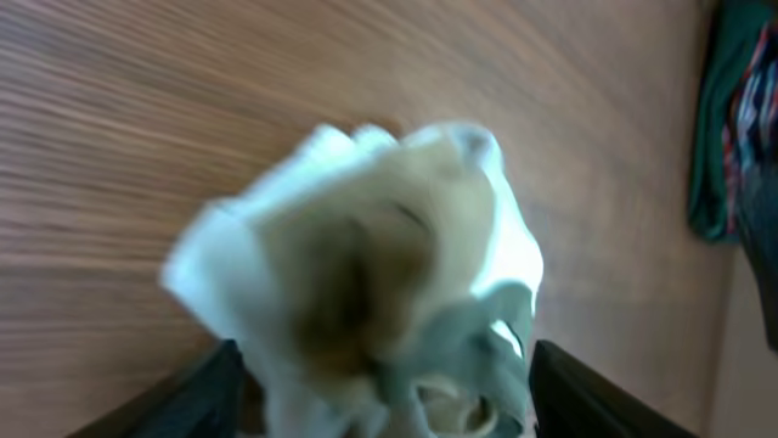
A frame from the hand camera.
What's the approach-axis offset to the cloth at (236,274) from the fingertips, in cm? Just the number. 3
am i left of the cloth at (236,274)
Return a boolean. False
